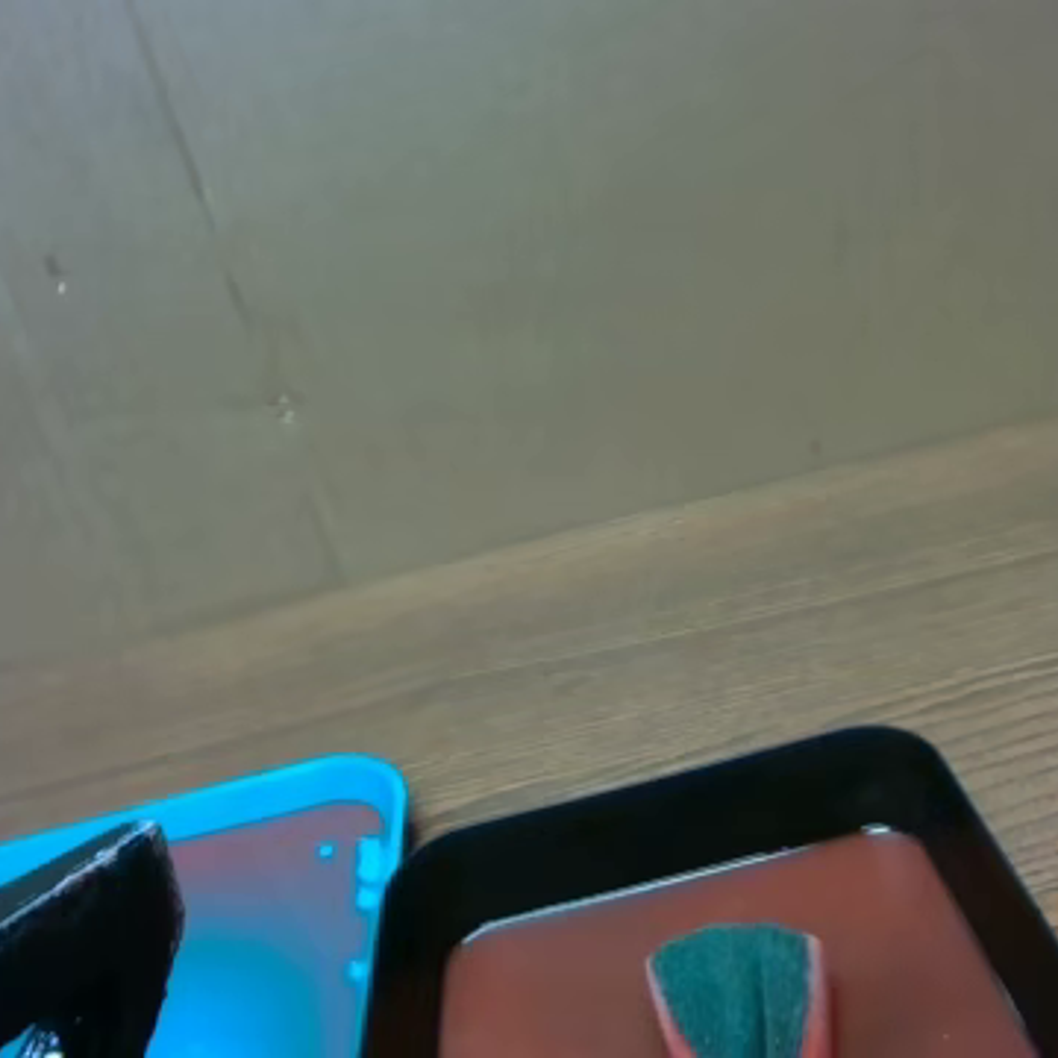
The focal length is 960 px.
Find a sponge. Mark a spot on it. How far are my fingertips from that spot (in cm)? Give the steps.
Where the fingertips would meet: pixel (627, 875), depth: about 9.5 cm
Sponge: pixel (739, 974), depth: about 26.7 cm
Forward = object depth - fingertip depth = 26.7 - 9.5 = 17.2 cm
Right of the fingertips: about 3.1 cm
Down from the fingertips: about 9.1 cm
Distance = sqrt(forward^2 + right^2 + down^2) = sqrt(17.2^2 + 3.1^2 + 9.1^2) = 19.7 cm
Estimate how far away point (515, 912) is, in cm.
33.2
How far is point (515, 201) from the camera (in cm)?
56.4
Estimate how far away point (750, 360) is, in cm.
60.8
